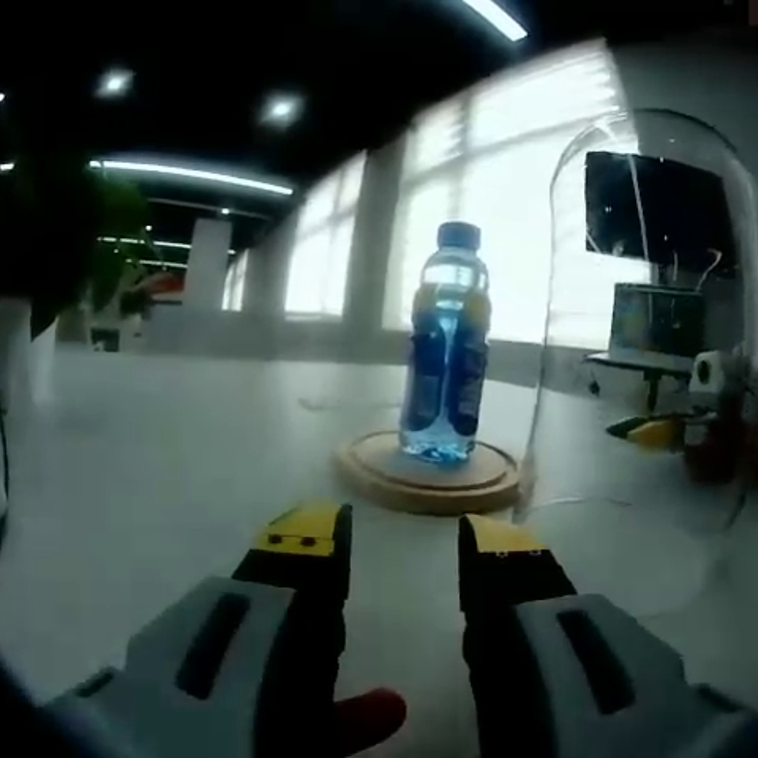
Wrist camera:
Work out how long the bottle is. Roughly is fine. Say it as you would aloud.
twenty-one centimetres
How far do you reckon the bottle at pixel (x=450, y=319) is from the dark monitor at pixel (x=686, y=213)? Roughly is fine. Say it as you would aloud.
one hundred four centimetres
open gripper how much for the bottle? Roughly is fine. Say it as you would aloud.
six centimetres
